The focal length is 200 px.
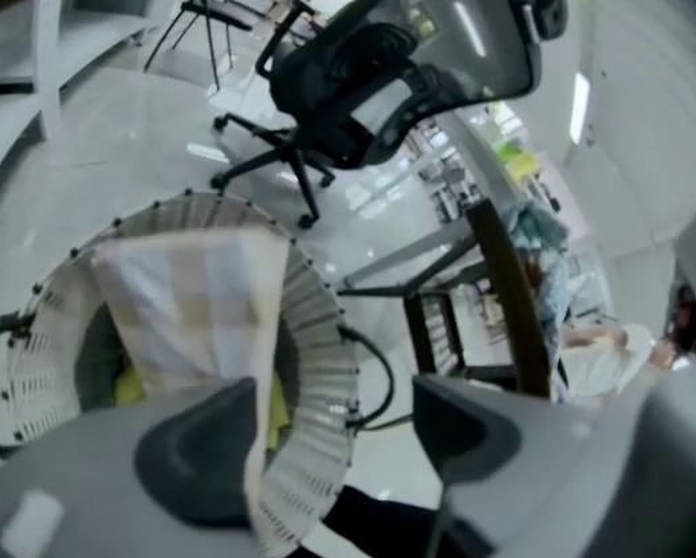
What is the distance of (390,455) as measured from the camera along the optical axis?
82.4 centimetres

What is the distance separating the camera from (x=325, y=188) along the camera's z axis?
43.65 inches

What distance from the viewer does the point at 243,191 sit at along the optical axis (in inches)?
27.30

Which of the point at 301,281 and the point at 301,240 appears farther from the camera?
the point at 301,240

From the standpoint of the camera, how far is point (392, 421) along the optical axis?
0.580 meters

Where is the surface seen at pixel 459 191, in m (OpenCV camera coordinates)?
(2.031, -1.590, 3.278)

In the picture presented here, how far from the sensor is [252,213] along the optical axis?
231 millimetres

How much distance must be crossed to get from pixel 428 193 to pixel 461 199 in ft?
2.034

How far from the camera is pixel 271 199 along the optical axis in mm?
783

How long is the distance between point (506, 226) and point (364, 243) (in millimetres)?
875

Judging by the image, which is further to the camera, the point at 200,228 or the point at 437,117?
the point at 437,117

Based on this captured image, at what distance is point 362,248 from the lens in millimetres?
1162

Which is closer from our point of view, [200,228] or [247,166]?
[200,228]

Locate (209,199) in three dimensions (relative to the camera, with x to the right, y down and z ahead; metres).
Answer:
(-0.157, -0.092, 0.193)

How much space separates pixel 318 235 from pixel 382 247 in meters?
0.563

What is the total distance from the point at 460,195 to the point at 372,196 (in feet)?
8.750

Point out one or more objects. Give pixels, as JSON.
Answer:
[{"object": "basket", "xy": [307, 337]}, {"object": "pale cloth", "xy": [196, 311]}]

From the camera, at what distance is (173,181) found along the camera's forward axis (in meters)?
0.497
